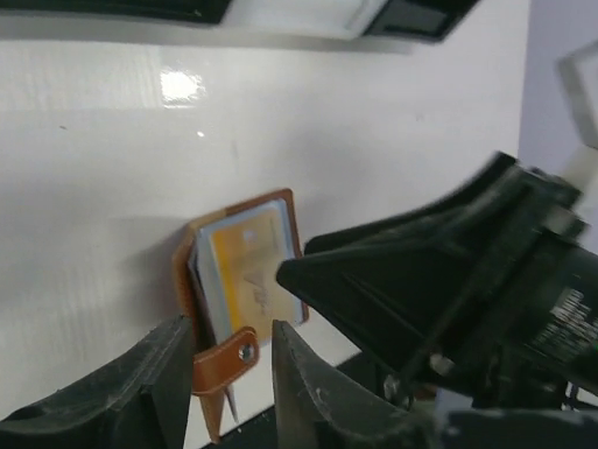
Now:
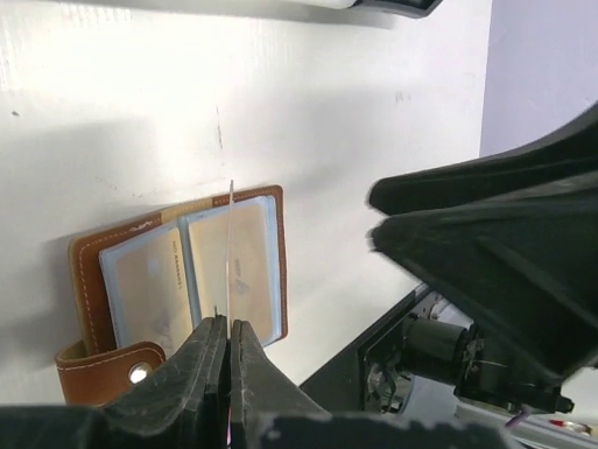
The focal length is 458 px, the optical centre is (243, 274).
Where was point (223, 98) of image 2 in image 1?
[239, 117]
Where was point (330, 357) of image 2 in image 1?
[345, 359]
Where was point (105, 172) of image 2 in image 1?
[133, 176]
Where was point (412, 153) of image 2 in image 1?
[433, 170]
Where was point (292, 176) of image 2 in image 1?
[305, 187]
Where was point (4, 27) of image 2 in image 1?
[57, 62]
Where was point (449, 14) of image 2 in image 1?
[472, 39]
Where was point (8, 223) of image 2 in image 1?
[54, 213]
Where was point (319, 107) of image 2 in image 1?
[333, 126]
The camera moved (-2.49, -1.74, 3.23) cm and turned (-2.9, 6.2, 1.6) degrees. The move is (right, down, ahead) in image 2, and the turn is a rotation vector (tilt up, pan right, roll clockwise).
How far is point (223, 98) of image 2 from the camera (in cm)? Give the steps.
Match in image 1: (239, 117)
Lens distortion: small
Corrected for the turn = (239, 117) rotated by (2.9, -6.2, -1.6) degrees = (184, 90)
Parallax in x = 184 - 223 = -39 px
Pixels from centre = 184 - 243 = -59 px
Depth = (focal length · move right - pixels from centre · move ahead) / parallax = (458 · (-2.49) - (-59) · 3.23) / (-39) = (-1140.42 - (-190.57)) / (-39) = -949.85 / (-39) = 24.4 cm
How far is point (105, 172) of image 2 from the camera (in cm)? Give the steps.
Match in image 1: (133, 176)
Lens distortion: small
Corrected for the turn = (133, 176) rotated by (2.9, -6.2, -1.6) degrees = (74, 152)
Parallax in x = 74 - 105 = -31 px
Pixels from centre = 74 - 243 = -169 px
Depth = (focal length · move right - pixels from centre · move ahead) / parallax = (458 · (-2.49) - (-169) · 3.23) / (-31) = (-1140.42 - (-545.87)) / (-31) = -594.55 / (-31) = 19.2 cm
